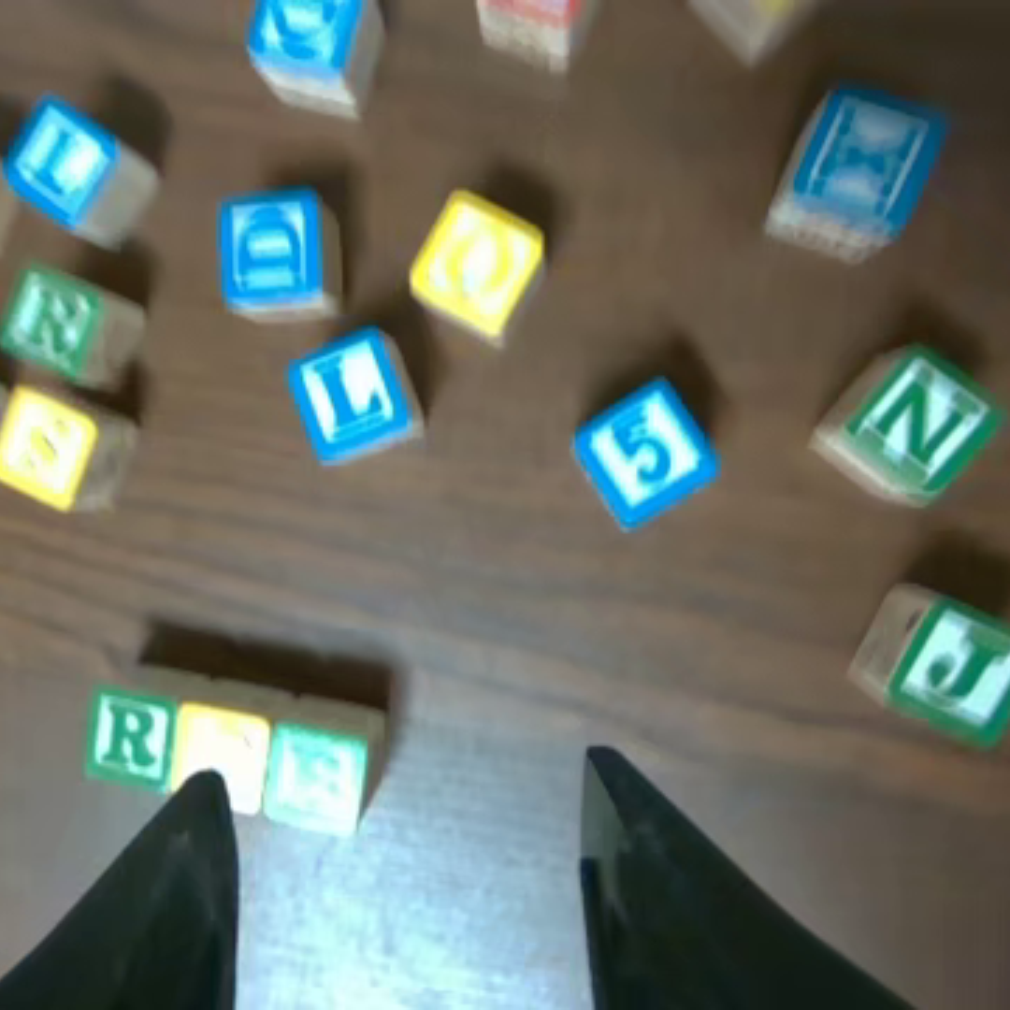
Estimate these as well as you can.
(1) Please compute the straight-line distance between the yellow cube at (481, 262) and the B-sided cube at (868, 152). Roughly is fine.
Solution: About 0.10 meters
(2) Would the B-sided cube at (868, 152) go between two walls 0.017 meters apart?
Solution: No
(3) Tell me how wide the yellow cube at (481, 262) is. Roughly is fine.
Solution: About 0.03 meters
